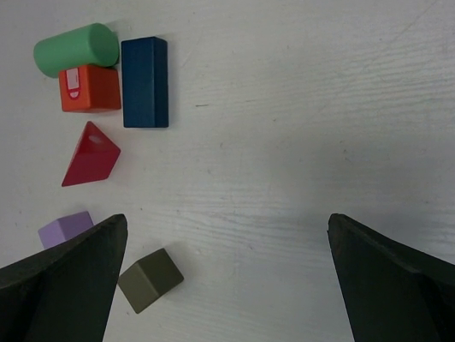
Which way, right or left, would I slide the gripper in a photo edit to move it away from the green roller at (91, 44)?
right
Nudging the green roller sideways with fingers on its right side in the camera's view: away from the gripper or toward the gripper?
away from the gripper
